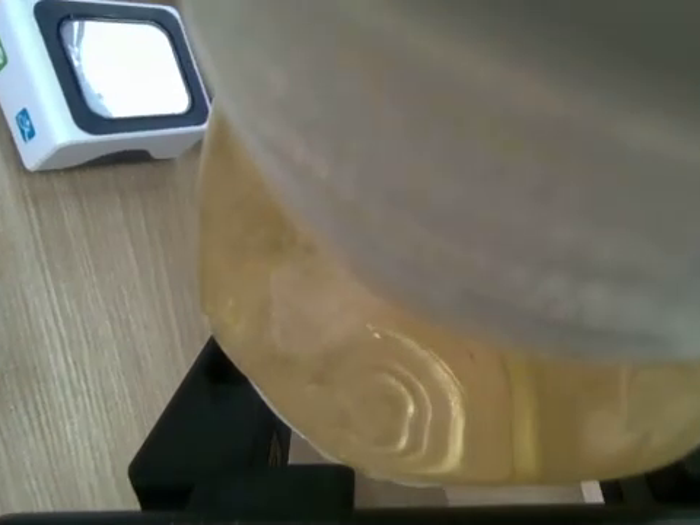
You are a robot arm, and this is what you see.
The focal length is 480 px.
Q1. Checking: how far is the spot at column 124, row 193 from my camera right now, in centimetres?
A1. 37.3 centimetres

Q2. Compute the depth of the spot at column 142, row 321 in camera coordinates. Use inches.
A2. 14.4 inches

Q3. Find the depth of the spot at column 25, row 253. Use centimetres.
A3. 31.9 centimetres

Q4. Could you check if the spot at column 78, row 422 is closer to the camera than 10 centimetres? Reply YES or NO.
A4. NO

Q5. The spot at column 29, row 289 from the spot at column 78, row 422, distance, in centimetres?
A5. 9.2 centimetres

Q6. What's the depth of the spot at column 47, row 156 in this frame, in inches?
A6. 12.2 inches

